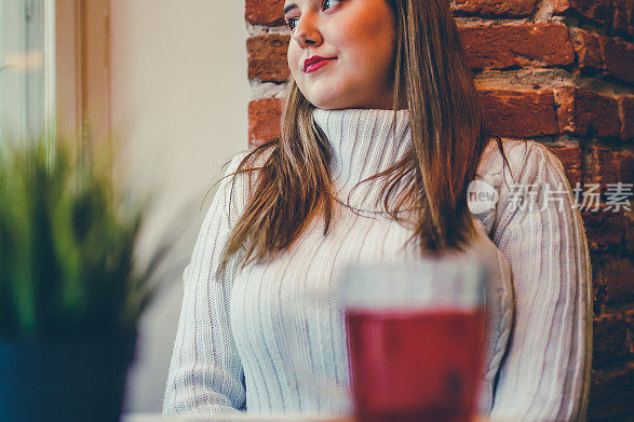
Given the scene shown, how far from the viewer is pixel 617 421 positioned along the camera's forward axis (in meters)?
1.34

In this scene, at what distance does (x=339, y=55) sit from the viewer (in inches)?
47.4

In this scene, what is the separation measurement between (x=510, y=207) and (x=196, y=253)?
1.67ft

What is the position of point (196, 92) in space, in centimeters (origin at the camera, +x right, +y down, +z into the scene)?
(-26, -25, 151)

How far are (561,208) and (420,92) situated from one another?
30cm

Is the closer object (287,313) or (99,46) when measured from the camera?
(287,313)

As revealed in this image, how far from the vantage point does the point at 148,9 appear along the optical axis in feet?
5.02

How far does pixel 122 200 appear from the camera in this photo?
414mm

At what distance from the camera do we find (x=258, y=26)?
1401 mm

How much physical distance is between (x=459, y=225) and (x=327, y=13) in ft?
1.42

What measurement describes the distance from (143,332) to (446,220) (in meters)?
0.67

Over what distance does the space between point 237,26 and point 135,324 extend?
1176 millimetres

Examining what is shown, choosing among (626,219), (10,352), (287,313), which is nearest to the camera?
(10,352)

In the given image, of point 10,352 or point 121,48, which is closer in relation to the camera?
point 10,352

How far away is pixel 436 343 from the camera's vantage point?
0.39m

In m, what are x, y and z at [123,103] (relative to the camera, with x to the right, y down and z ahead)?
(-0.42, -0.24, 1.54)

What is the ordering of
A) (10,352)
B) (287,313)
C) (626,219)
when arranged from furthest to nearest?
(626,219) → (287,313) → (10,352)

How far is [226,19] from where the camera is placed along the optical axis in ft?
4.94

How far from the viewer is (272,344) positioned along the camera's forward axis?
1.04m

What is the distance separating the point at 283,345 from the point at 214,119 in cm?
63

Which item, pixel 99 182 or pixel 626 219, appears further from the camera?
pixel 626 219

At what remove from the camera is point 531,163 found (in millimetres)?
1134

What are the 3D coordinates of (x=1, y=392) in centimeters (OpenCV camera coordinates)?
(-17, 10, 38)
